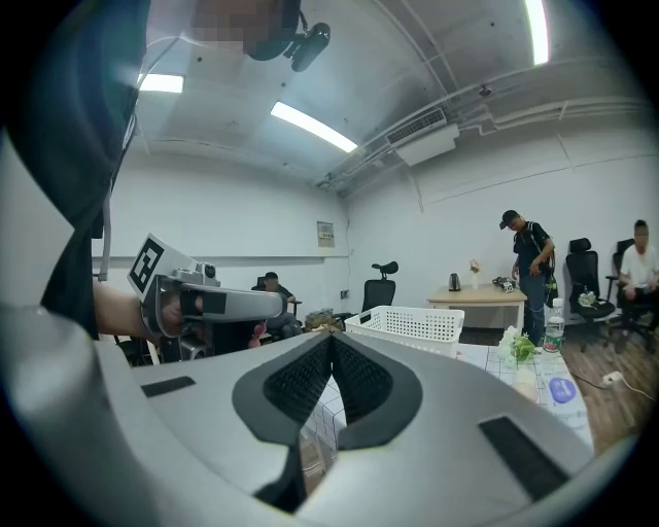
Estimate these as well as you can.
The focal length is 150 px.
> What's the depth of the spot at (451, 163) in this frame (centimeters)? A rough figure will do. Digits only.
202
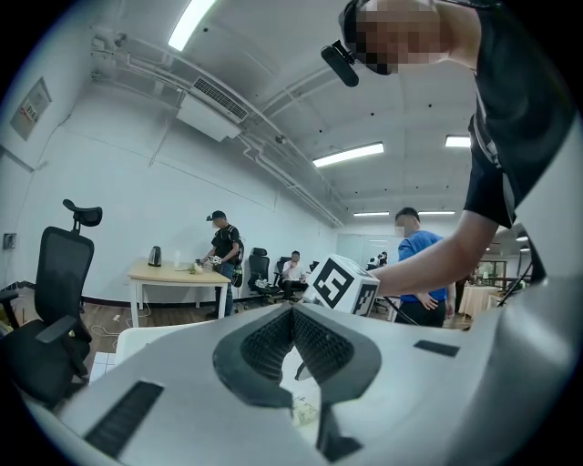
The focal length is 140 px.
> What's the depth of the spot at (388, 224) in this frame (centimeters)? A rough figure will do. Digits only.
507
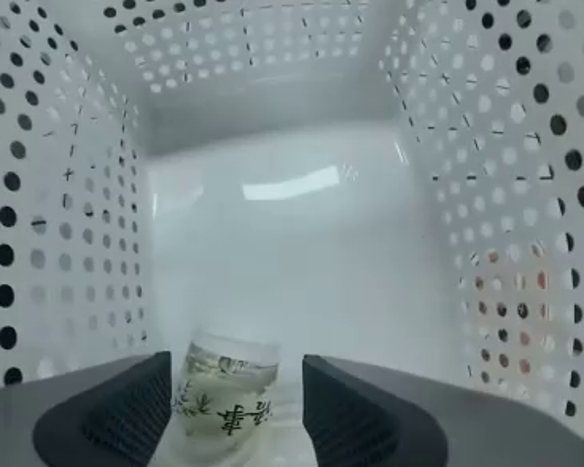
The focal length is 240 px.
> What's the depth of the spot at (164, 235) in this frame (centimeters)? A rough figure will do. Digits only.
42
